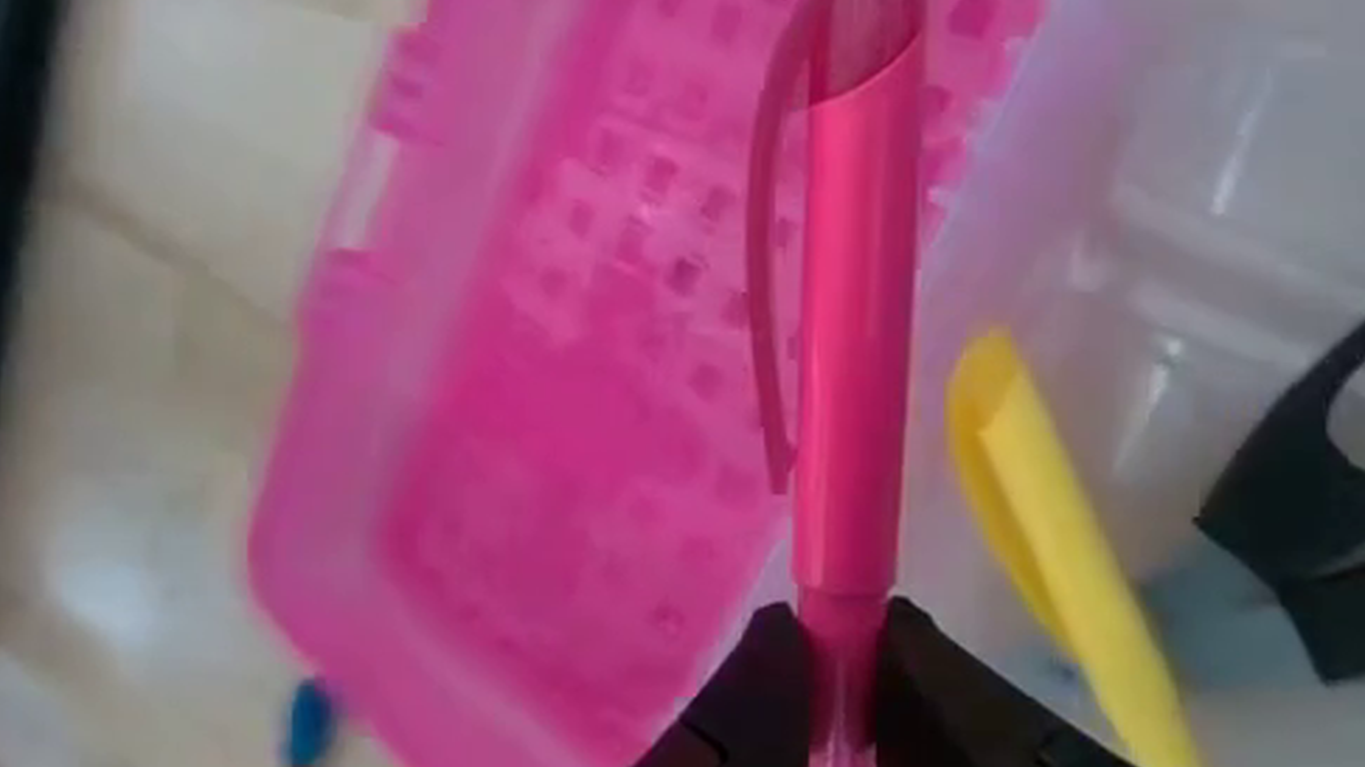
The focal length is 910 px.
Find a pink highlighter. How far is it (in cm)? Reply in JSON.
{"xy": [858, 32], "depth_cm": 8.2}
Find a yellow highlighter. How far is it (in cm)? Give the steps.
Pixel: (1018, 481)
Opposite edges: (1029, 604), (1116, 563)
Size in the image = sqrt((1116 - 1029)**2 + (604 - 563)**2) = 96 px
True size ~ 1.5 cm
Depth = focal length * true size / size in the image = 910 * 1.5 / 96 = 14.2 cm
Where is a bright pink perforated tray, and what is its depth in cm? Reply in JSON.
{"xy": [521, 515], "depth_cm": 21.5}
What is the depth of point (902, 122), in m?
0.084
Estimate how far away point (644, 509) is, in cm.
19.6
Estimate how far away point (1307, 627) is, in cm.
13.4
